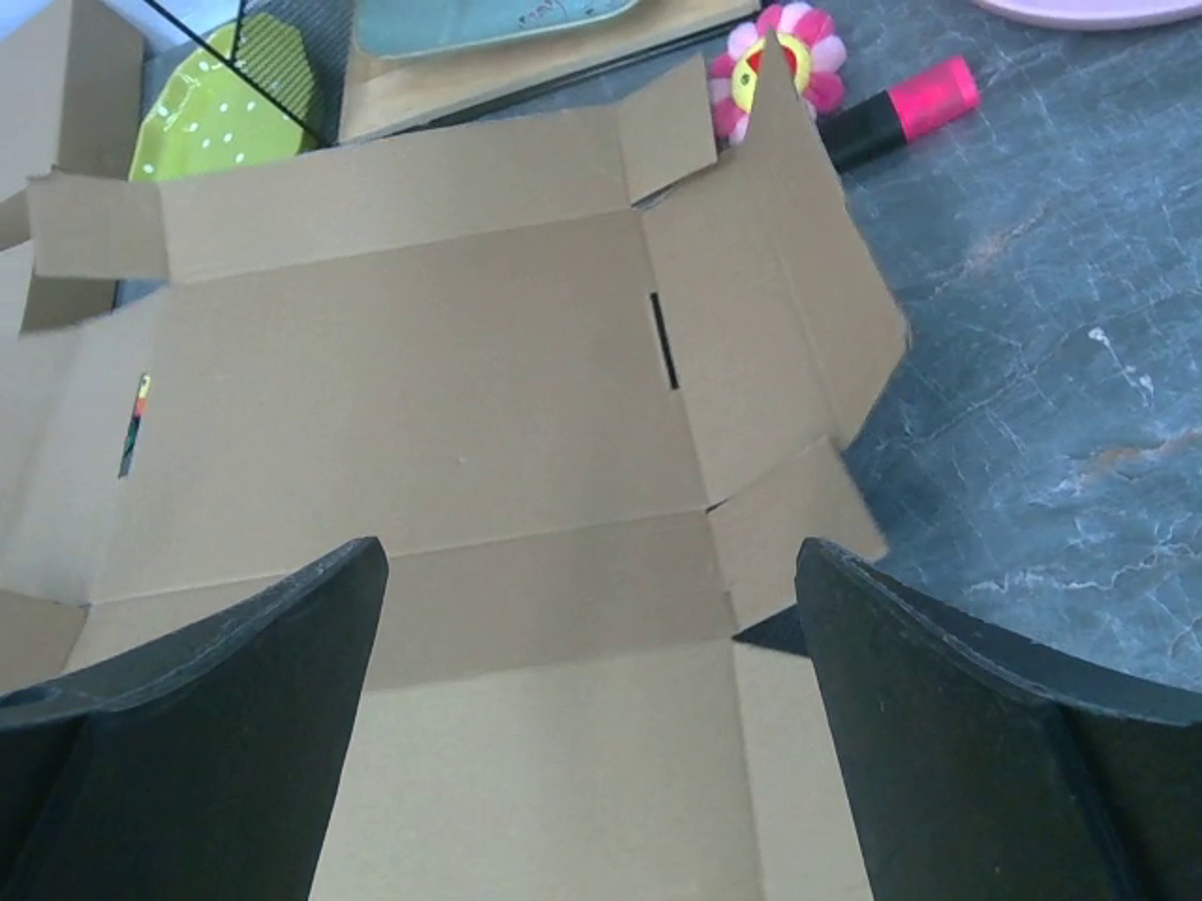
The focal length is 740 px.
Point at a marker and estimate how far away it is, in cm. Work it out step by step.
Pixel: (894, 117)
Edge pixels: (888, 90), (912, 139)
Size in pixels = sqrt((912 - 888)^2 + (139 - 90)^2) = 55 px
True size: about 2.5 cm
Depth = focal length * true size / size in pixels = 740 * 2.5 / 55 = 33.6 cm
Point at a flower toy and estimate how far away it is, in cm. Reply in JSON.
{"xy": [812, 45], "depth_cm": 34.5}
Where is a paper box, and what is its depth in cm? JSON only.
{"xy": [566, 355], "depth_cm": 35.3}
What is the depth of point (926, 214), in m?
0.324
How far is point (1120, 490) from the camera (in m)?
0.271
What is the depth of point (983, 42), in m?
0.329
